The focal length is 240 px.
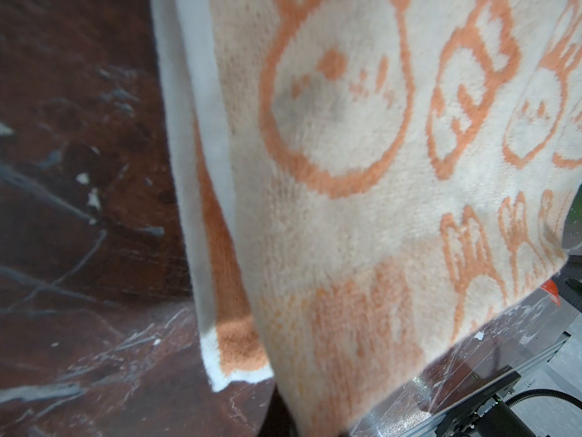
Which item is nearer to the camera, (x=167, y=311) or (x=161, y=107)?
(x=161, y=107)

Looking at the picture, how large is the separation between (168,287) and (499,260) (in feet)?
0.538

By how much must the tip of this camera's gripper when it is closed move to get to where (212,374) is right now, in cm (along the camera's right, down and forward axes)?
(-3.6, 0.8, 0.6)

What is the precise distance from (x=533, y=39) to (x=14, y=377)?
0.218 metres

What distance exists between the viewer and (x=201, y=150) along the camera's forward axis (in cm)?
7.1

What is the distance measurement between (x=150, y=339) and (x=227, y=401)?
62 mm

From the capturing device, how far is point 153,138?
0.219 feet

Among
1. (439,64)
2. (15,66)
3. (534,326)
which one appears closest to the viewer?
(15,66)

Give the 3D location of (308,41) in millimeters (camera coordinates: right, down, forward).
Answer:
(5, -44, 64)

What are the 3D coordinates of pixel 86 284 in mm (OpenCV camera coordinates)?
(-62, 19, 78)

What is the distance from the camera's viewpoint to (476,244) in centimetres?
12.1

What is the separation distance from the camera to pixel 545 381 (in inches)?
22.03

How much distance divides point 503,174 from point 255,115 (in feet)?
0.423

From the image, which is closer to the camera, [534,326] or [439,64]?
[439,64]

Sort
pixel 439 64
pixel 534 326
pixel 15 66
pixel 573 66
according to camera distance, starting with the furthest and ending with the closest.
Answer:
pixel 534 326, pixel 573 66, pixel 439 64, pixel 15 66

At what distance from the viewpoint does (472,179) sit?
108 mm

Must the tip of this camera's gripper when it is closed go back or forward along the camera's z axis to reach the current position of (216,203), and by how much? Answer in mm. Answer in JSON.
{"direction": "back", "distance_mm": 17}

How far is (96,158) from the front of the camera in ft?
0.212

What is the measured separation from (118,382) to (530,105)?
0.210 m

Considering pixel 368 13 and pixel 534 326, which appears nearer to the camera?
pixel 368 13

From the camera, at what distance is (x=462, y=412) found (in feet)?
1.190

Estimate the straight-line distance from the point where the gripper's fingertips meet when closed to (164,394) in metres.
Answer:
0.066

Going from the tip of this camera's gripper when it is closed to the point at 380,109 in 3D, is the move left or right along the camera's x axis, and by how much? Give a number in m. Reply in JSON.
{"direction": "right", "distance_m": 0.024}

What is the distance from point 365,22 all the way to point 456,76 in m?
0.045

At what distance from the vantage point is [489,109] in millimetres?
98

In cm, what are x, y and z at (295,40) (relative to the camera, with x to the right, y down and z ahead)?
(0.1, -4.3, 6.4)

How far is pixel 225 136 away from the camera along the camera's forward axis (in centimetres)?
6.9
